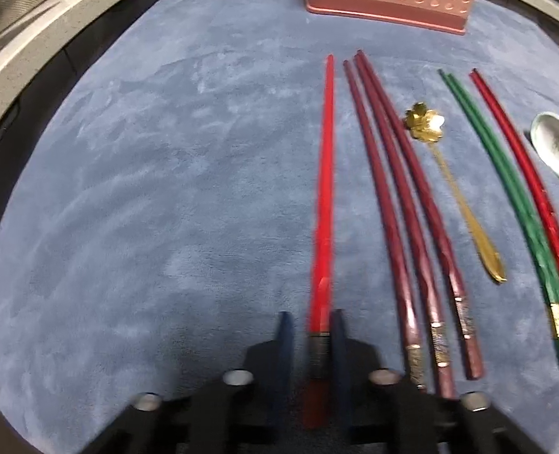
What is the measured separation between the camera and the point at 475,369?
102mm

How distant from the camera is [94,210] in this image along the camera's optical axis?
156 millimetres

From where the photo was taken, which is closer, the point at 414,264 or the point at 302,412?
the point at 302,412

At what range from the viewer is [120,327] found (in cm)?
12.5

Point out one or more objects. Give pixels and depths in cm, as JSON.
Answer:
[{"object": "bright red lacquered chopstick", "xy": [324, 198], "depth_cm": 14.9}, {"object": "desk", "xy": [123, 217], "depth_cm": 15.2}, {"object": "gold flower-bowled spoon", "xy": [452, 183], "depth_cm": 15.1}]

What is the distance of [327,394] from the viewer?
0.107 meters

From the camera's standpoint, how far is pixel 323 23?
9.61 inches

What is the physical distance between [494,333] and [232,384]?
0.402ft

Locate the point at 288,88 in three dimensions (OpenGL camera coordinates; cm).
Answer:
(0.4, 9.5, -19.2)

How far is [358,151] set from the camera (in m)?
0.163

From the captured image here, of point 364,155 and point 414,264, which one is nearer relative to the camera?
point 414,264

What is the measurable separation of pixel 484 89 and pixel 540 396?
0.234 metres

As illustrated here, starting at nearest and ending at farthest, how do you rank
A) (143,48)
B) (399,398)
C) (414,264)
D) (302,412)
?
(399,398)
(302,412)
(414,264)
(143,48)

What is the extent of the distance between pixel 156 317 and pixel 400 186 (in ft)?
0.450

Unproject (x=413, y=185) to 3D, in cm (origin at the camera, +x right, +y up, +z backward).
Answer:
(7.2, 2.3, -15.2)

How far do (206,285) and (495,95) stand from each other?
0.265 meters

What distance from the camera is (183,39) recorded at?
0.799 feet

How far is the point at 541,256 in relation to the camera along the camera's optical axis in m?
0.122
